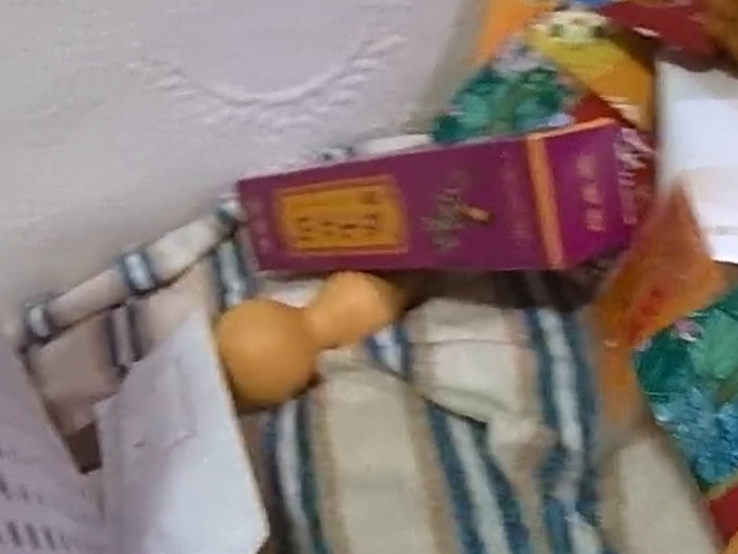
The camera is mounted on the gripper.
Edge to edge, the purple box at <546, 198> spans 4.3 centimetres.
